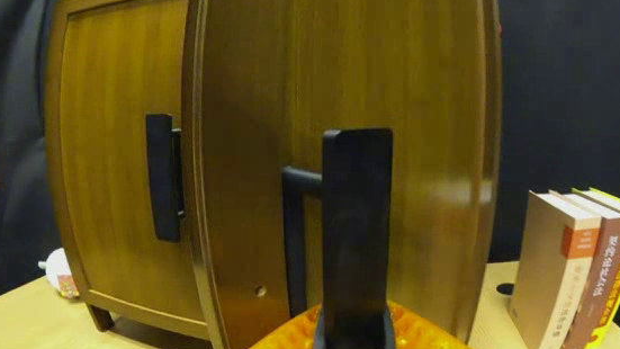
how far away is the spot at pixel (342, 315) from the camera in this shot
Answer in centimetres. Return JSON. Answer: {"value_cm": 11.5}
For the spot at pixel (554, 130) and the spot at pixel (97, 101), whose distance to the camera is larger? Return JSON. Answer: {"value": "spot at pixel (554, 130)"}
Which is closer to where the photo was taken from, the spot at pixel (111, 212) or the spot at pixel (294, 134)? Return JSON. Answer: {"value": "spot at pixel (294, 134)"}
